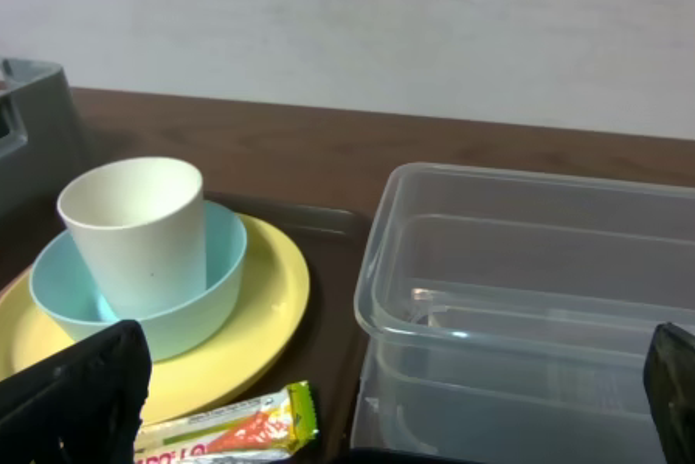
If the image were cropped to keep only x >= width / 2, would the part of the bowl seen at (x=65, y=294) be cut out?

yes

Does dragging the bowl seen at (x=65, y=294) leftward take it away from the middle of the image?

yes

